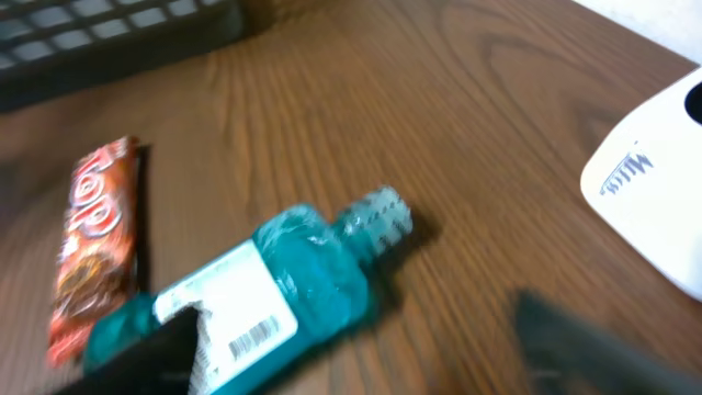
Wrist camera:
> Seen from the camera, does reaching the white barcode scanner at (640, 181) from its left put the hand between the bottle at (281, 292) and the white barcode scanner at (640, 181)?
Yes
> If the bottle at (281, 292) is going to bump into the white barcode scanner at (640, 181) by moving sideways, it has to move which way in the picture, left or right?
Right
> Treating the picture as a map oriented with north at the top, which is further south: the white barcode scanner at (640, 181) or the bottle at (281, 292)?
The bottle
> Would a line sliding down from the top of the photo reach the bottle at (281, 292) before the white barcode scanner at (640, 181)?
No
